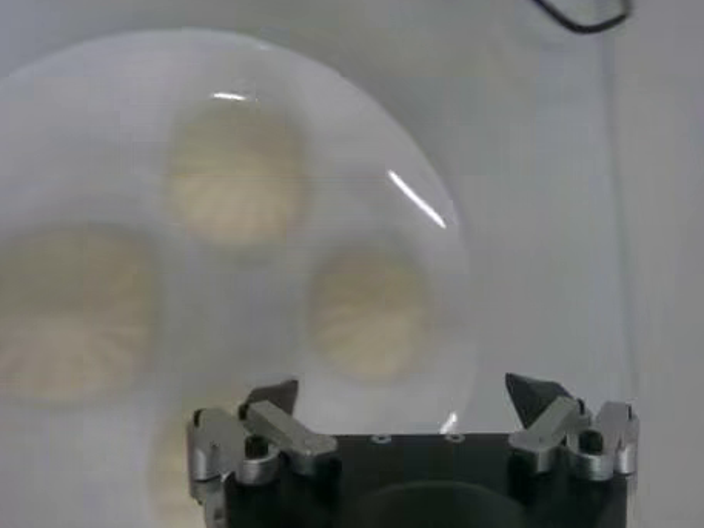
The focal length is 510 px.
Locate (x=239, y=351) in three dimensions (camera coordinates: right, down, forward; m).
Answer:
(-0.065, 0.051, 0.299)

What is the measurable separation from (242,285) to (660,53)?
432 millimetres

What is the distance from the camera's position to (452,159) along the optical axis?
0.391 metres

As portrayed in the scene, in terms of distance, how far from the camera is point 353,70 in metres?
0.360

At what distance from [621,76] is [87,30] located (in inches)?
17.99

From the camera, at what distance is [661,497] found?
43.8cm

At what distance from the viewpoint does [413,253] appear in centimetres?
34.9

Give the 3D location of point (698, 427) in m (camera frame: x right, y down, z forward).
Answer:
(0.297, 0.140, 0.412)

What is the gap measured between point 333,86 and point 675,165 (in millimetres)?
323

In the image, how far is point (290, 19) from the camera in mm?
343

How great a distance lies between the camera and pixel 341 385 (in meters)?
0.324

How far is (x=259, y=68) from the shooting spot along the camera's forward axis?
0.307 meters

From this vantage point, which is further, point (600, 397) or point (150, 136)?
point (600, 397)

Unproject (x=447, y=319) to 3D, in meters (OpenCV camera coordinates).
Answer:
(0.068, 0.039, 0.357)

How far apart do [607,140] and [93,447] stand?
1.596 feet

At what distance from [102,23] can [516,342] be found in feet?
1.156

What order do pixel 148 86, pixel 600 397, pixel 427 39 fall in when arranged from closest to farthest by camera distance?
pixel 148 86, pixel 427 39, pixel 600 397

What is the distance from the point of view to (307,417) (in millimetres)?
313

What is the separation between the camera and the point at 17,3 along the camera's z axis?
0.274 meters

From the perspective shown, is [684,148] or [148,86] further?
[684,148]

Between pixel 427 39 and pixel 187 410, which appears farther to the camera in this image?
pixel 427 39

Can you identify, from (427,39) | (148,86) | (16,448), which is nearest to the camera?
(16,448)

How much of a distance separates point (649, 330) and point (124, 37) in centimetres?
47.2
